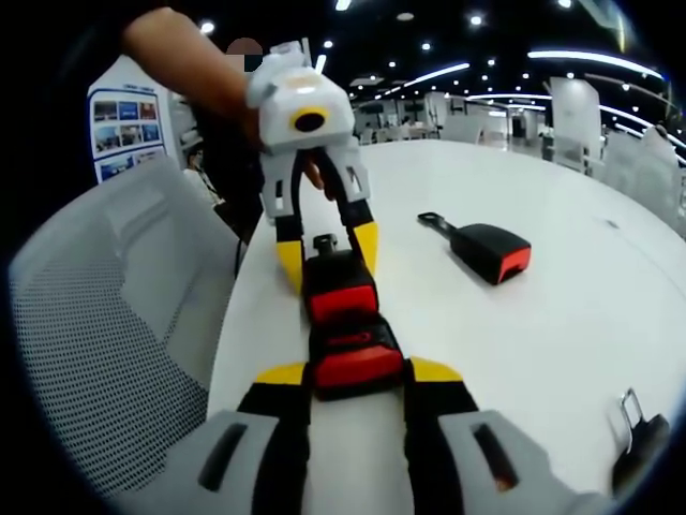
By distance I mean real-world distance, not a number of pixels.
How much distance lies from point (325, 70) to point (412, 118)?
256.6 cm

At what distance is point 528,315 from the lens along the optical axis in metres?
0.127

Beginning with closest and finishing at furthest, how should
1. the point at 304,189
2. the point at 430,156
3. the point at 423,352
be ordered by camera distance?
the point at 423,352
the point at 304,189
the point at 430,156

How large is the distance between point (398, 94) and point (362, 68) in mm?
1341

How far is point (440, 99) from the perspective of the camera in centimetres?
442.6

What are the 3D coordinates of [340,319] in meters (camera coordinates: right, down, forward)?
(-0.006, 0.035, 0.137)

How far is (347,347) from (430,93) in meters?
6.539

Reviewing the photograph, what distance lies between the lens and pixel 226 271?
25.4cm

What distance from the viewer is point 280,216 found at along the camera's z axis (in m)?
0.181

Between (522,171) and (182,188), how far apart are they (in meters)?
0.801

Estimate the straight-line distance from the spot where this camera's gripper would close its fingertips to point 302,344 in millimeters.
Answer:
44

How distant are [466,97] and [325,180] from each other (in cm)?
657.4

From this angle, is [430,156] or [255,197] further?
[255,197]

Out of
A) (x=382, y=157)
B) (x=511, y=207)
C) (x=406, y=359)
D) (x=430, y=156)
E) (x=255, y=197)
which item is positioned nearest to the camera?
(x=406, y=359)

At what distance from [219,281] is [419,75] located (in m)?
6.357

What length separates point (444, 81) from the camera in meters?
4.064

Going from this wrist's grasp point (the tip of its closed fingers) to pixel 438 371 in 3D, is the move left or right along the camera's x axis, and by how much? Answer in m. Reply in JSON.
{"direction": "right", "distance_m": 0.036}

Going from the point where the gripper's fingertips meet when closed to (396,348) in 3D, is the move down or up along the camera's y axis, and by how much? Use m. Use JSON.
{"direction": "up", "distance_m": 0.019}

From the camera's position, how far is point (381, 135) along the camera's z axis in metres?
4.693

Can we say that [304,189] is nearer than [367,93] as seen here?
Yes

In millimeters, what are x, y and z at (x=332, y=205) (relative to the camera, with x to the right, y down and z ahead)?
(-31, -101, 388)

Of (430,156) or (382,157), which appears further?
(382,157)

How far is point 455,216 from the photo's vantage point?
0.930ft

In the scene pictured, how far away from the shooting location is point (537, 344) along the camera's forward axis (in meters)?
0.106

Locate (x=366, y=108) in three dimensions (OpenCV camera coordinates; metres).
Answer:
(0.424, -4.176, 5.117)

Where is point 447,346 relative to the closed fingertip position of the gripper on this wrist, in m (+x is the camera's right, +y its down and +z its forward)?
(0.058, -0.009, 0.002)

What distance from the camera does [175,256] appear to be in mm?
184
